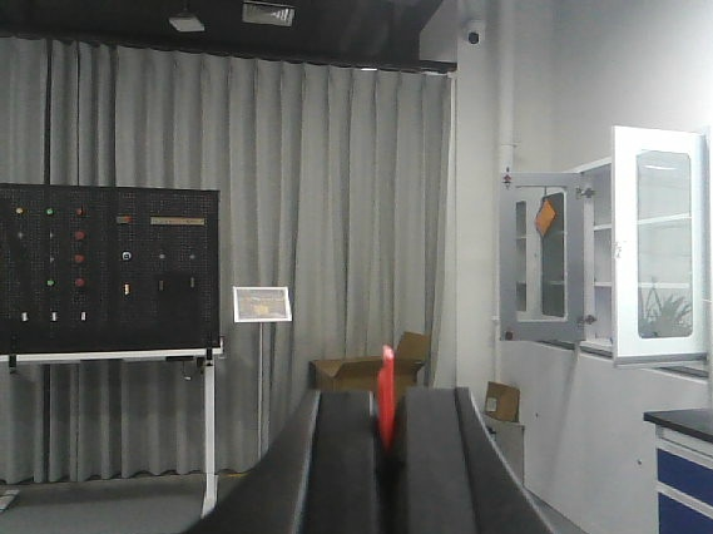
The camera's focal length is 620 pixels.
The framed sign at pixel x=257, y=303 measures 0.6 ft across.
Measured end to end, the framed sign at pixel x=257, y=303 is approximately 0.9 ft.
